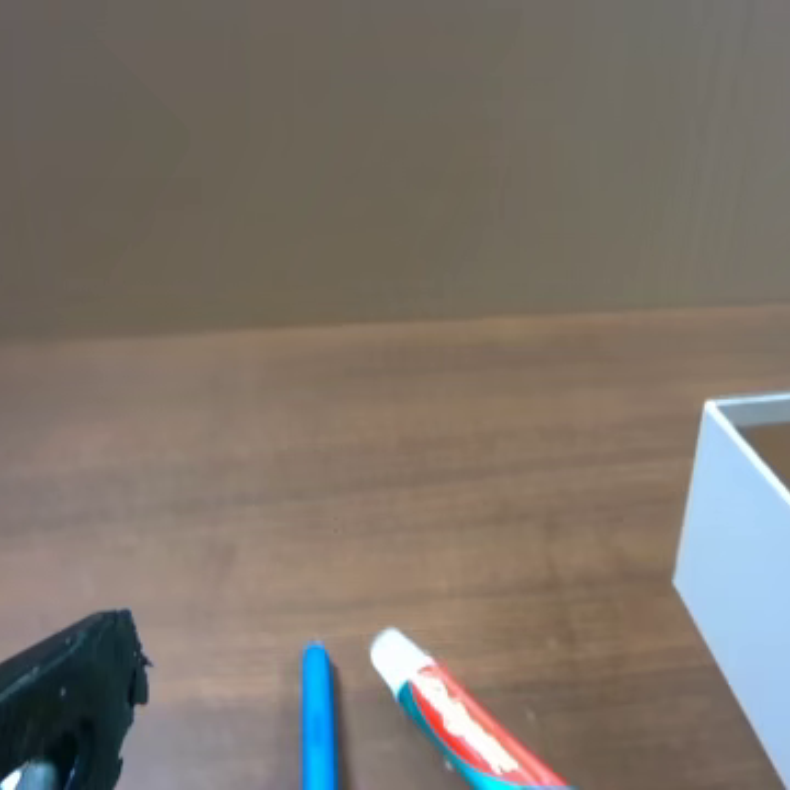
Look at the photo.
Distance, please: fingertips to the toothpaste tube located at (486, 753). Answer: 18.0 centimetres
